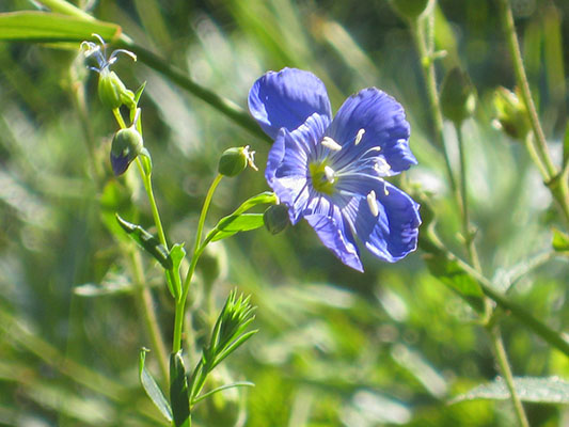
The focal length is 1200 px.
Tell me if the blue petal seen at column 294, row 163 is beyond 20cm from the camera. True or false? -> false
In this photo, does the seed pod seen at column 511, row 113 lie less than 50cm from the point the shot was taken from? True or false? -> true
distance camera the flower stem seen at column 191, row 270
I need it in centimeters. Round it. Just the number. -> 14
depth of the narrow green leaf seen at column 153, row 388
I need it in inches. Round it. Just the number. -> 6
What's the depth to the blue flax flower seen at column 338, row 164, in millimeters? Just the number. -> 173
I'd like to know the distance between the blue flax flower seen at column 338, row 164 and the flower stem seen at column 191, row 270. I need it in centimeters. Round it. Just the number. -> 4
